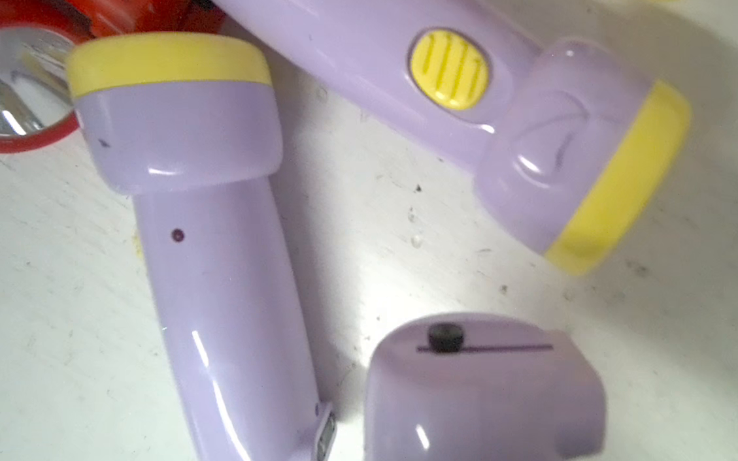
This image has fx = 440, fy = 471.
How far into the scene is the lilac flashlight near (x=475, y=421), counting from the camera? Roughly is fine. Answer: 61 mm
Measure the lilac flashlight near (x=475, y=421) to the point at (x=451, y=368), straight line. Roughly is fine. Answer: 8 mm
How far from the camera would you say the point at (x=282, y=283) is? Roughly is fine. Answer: 135 mm
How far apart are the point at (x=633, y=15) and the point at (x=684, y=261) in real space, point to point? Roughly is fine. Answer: 66 mm
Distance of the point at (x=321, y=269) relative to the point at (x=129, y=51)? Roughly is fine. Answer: 74 mm
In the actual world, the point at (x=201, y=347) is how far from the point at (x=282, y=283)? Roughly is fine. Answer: 25 mm
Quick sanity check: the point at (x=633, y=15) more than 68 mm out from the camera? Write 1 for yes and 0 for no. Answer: 1
